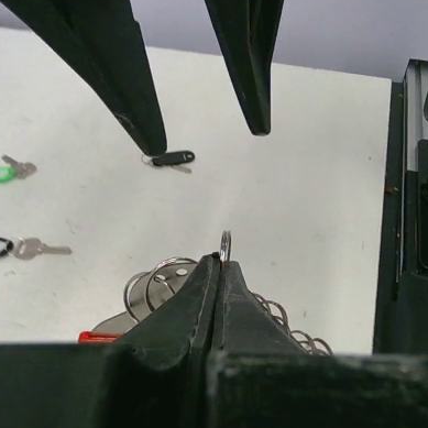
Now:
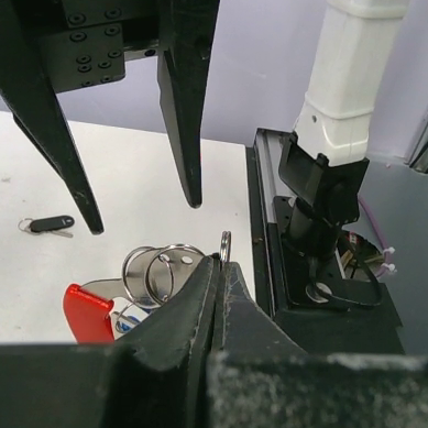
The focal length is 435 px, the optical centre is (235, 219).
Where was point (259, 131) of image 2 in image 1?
[411, 63]
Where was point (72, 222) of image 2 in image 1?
[192, 158]
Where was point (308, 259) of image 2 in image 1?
out of view
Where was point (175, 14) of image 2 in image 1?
moved
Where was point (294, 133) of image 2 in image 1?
out of view
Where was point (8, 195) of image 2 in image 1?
hidden
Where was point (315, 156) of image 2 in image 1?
out of view
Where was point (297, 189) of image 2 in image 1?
out of view
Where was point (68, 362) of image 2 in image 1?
on the gripper
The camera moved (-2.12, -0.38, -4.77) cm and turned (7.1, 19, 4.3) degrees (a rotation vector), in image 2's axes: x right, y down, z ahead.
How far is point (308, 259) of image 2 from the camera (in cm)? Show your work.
In image 1: out of view, so can't triangulate
Depth ≈ 51.3 cm
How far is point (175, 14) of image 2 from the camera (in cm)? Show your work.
In image 1: it moved, so can't triangulate
Depth ≈ 16.5 cm
